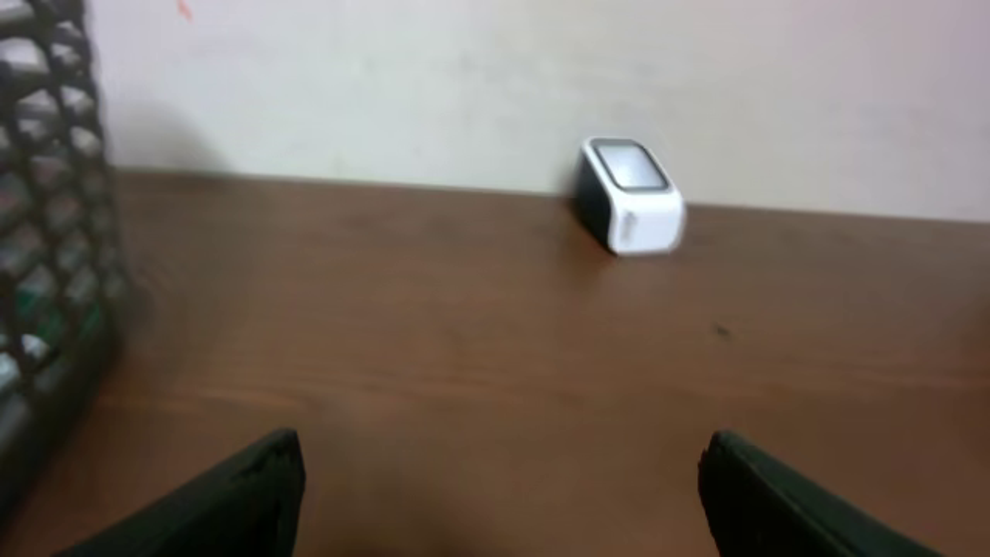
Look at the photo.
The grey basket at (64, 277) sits 29cm from the gripper's fingertips.
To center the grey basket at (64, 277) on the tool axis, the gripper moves 23cm left and 4cm down.
